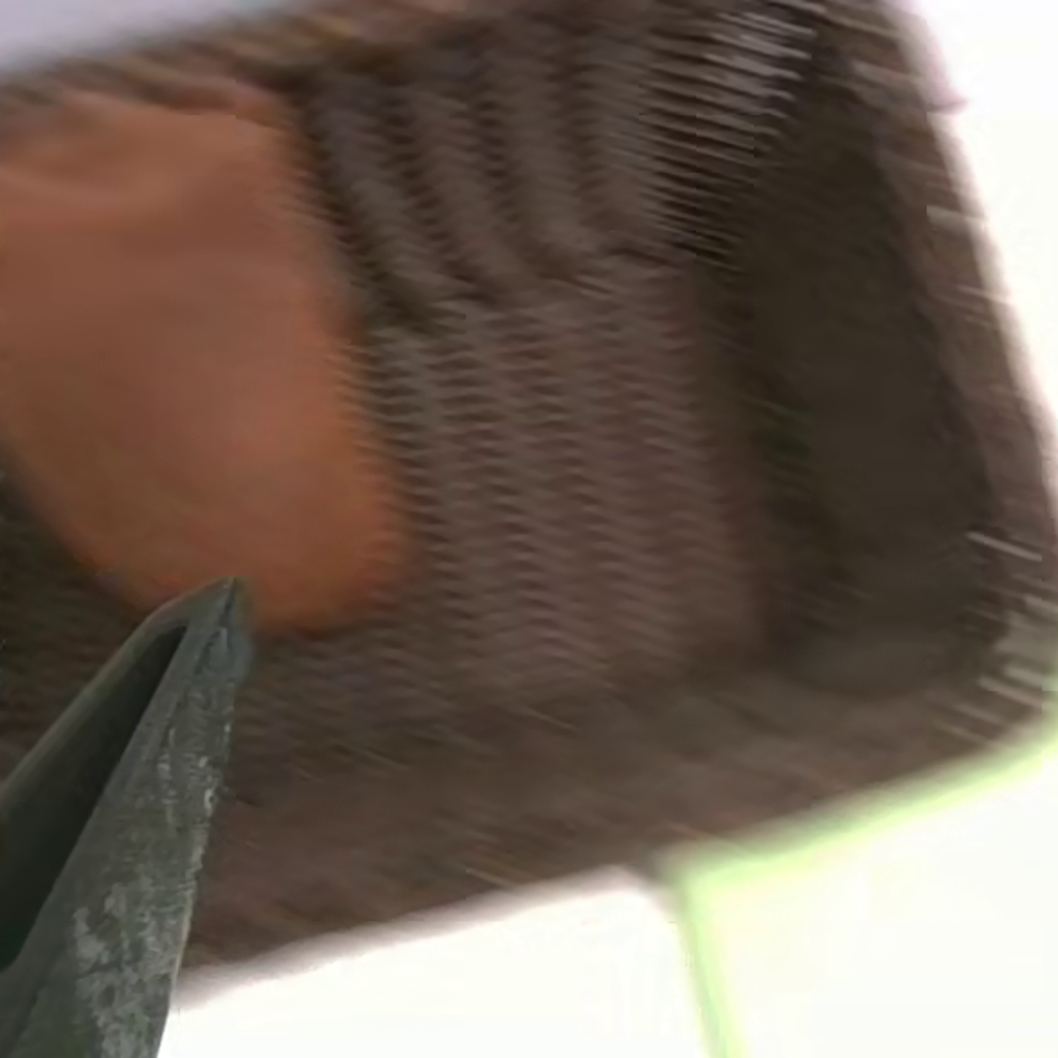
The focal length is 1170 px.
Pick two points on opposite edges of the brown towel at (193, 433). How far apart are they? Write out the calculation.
True size ≈ 13.2 cm
Endpoints: (45, 113), (284, 628)
Size in pixels = √((284 − 45)² + (628 − 113)²) = 568 px
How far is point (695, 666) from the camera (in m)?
0.322
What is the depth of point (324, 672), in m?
0.327
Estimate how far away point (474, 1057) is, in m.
0.312
